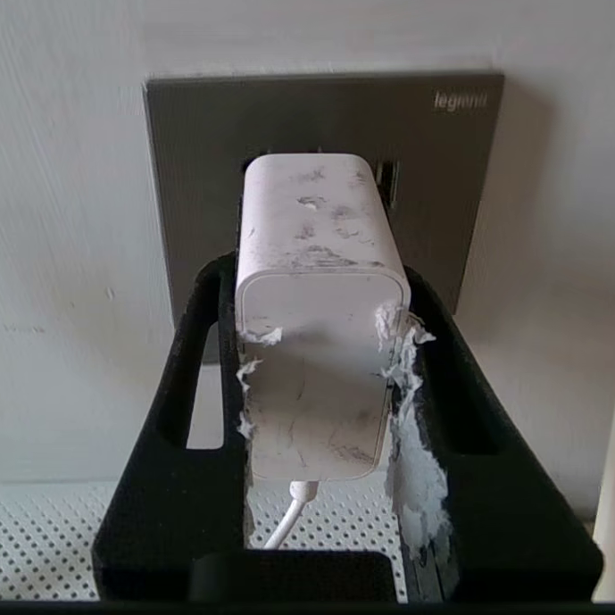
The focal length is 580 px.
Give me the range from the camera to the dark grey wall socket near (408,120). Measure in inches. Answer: 6in.
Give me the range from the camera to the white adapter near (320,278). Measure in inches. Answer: 4in.
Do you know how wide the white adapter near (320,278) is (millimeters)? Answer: 28mm.
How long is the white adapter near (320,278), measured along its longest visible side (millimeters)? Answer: 68mm.
